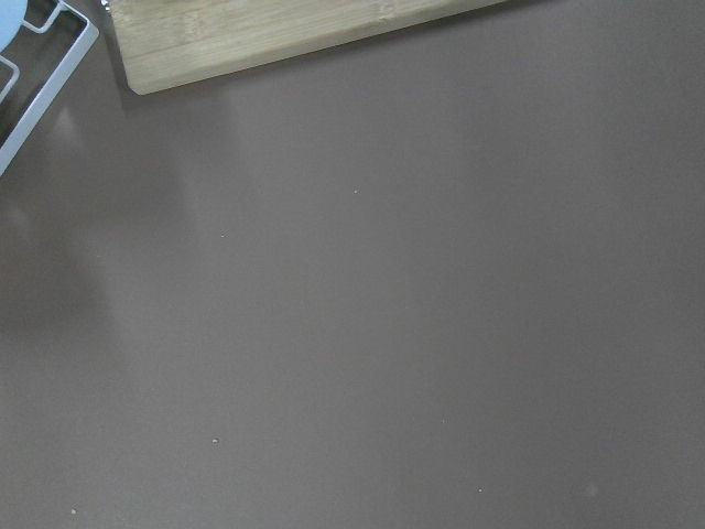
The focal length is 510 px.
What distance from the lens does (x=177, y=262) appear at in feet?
1.18

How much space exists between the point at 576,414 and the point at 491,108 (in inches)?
8.79

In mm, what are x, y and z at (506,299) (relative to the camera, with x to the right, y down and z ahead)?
(107, 23, 358)

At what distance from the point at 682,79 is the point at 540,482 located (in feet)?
1.00

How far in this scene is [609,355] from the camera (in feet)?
1.17

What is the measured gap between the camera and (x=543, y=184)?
0.36 meters

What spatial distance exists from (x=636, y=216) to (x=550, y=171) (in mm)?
68

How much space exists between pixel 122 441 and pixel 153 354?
2.48 inches

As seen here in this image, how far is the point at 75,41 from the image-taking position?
0.36 metres

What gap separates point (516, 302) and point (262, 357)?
18.1 centimetres

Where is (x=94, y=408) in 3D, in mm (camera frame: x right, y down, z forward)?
(-179, 98, 354)

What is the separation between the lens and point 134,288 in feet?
1.18

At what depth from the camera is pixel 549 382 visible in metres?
0.35

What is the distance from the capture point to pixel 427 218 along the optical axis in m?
0.36

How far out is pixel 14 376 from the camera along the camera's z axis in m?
0.36

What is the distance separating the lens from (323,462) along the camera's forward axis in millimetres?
352

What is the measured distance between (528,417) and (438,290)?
4.20 inches

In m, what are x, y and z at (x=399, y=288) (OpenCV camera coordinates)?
(0.033, 0.015, 0.359)
